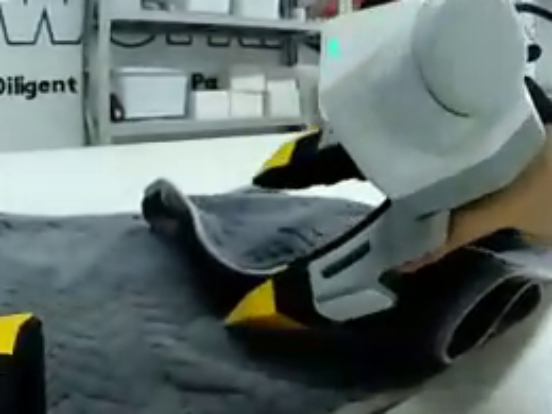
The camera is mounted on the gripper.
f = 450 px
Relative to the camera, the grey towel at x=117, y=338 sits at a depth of 9 in.
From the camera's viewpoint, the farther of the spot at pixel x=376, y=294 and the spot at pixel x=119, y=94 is the spot at pixel x=119, y=94.
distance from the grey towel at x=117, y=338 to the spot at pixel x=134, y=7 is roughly 86 in
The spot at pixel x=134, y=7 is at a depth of 80 in.
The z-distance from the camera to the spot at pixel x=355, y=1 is 136 in.
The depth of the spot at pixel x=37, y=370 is 4 in.
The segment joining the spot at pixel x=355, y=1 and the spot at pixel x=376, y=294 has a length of 148 in.
